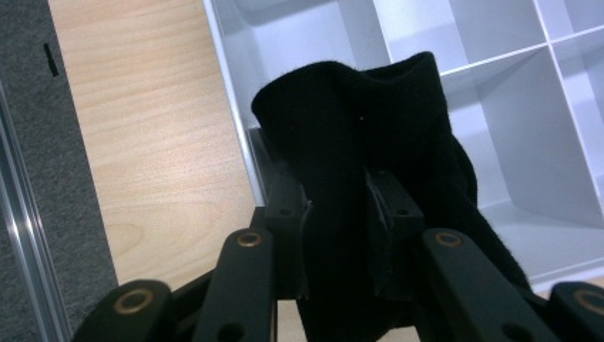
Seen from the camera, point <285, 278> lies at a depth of 0.076 metres.
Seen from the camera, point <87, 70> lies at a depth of 0.187 metres.
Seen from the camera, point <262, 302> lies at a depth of 0.052 metres.
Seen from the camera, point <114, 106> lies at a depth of 0.185 metres.
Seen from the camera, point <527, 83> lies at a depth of 0.135 metres.
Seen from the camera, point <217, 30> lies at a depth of 0.095 metres.
